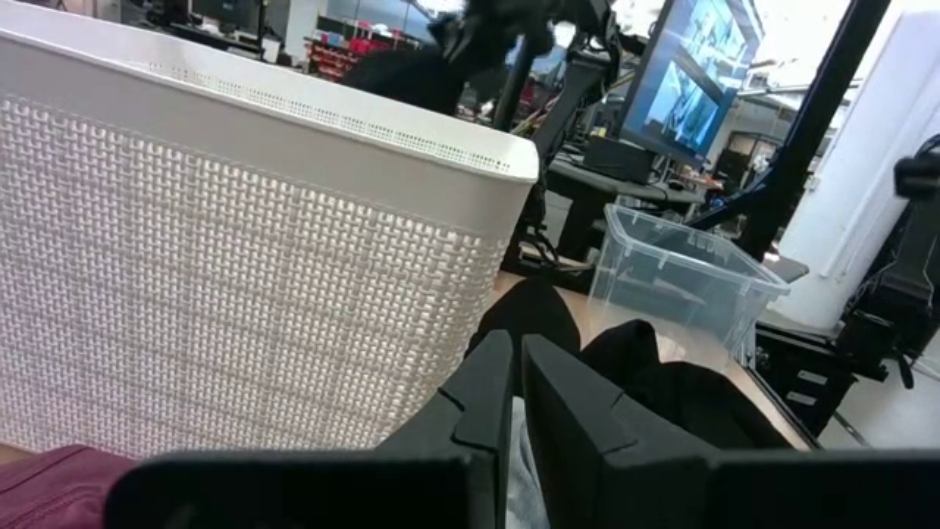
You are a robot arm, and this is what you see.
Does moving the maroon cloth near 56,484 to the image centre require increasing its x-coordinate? yes
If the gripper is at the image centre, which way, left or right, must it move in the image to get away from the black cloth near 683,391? left
